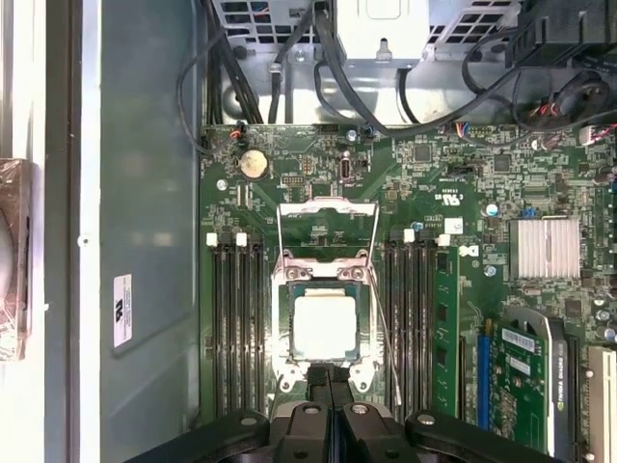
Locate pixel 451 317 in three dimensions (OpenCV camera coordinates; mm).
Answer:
(95, 53, 248)

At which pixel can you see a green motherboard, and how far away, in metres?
(425, 183), 0.278 metres

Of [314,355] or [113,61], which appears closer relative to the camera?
[113,61]

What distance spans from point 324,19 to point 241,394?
0.250 meters

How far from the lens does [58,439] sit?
12.8 centimetres

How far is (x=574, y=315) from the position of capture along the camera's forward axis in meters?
0.276

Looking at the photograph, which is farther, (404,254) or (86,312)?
(404,254)

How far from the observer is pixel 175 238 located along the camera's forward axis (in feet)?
0.776

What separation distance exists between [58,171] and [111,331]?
0.068 m

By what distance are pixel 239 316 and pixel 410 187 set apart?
0.155m

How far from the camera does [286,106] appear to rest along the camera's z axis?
294 millimetres

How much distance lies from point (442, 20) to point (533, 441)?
0.268m

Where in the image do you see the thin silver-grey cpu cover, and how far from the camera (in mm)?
[325,207], 274 mm

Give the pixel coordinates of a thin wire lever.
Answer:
(388, 348)

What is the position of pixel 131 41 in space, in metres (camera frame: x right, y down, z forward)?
(-0.077, -0.085, 0.166)

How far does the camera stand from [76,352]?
0.423 ft

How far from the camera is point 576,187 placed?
0.277m

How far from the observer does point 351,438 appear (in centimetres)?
10.1

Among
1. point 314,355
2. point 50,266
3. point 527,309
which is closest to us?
point 50,266

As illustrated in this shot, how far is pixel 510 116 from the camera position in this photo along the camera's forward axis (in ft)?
0.955
